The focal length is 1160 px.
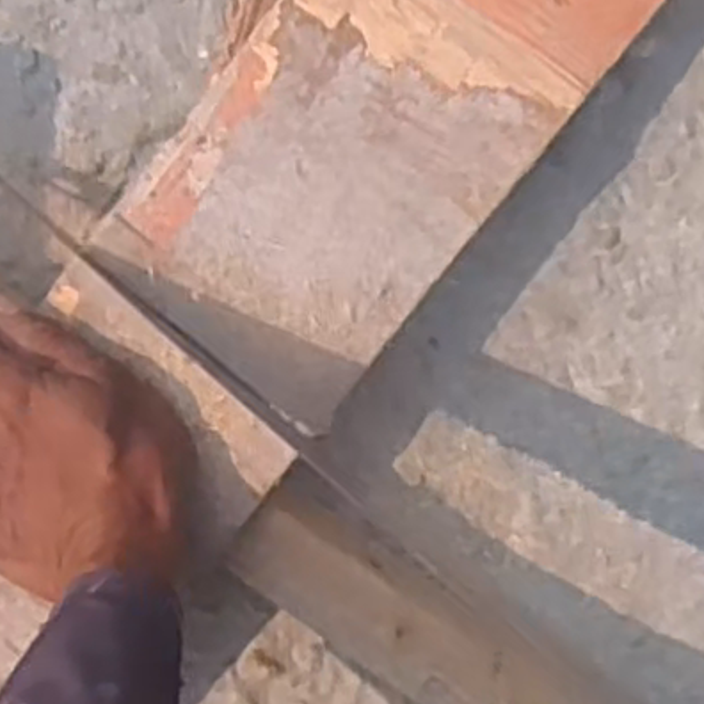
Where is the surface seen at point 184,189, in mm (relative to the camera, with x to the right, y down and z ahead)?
(-74, -71, 504)

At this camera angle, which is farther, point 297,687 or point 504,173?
point 297,687

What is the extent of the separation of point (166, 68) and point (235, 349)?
0.560 feet

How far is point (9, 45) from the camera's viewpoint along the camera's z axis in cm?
57.7

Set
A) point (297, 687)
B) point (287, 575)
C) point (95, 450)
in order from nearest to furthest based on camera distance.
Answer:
point (95, 450) → point (287, 575) → point (297, 687)

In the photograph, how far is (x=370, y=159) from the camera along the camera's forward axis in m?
0.50

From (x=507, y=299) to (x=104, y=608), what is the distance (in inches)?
10.04

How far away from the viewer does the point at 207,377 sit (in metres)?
0.50

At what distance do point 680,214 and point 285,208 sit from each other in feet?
0.64

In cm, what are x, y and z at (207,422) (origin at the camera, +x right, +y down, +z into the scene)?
(-6.2, 3.0, 49.7)

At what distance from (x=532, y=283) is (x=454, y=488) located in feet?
0.35

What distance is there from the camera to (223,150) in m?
0.50

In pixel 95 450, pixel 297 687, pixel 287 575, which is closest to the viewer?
pixel 95 450

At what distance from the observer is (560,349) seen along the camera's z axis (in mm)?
568

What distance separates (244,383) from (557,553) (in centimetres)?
18.3

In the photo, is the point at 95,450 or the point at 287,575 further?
the point at 287,575

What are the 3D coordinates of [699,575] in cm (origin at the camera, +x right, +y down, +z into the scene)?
(16.9, 10.8, 56.8)

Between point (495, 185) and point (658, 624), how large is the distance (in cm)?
23.4

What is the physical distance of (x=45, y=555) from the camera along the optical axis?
1.564 ft

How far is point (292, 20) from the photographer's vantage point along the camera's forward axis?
19.88 inches

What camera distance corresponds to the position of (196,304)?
1.631 ft

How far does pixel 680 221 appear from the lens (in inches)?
22.06
